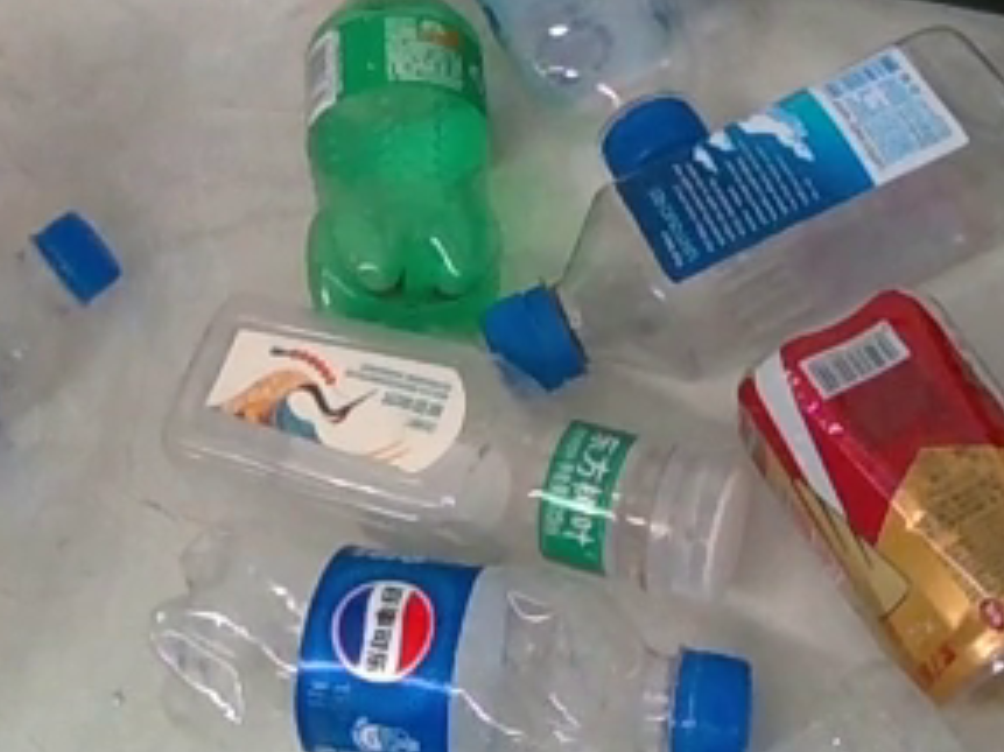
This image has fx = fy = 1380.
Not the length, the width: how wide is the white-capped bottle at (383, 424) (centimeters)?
5.0
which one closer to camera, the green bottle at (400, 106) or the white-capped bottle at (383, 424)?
white-capped bottle
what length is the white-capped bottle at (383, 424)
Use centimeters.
16.3
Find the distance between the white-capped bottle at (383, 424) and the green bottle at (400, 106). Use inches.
4.3
